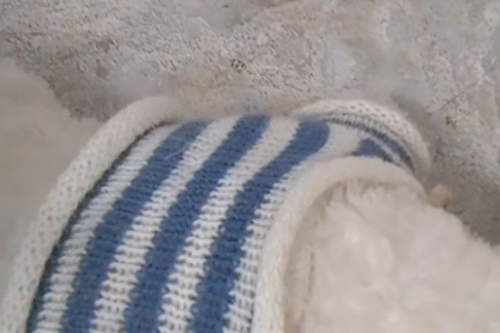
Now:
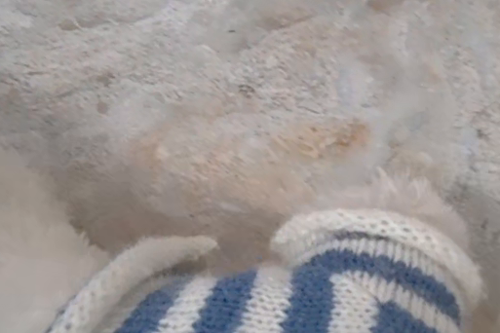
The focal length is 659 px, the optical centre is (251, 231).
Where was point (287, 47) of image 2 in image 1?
[277, 25]
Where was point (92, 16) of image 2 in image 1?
out of view
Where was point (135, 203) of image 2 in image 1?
hidden
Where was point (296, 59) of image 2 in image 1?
[285, 38]
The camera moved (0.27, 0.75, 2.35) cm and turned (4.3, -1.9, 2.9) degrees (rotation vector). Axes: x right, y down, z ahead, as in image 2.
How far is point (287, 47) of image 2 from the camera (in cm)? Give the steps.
Match in image 1: (277, 25)
Lens distortion: small, but non-square pixels can throw off triangulation
Depth ≈ 26.4 cm
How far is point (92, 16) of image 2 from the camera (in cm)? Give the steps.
Match in image 1: out of view, so can't triangulate
Depth ≈ 28.7 cm
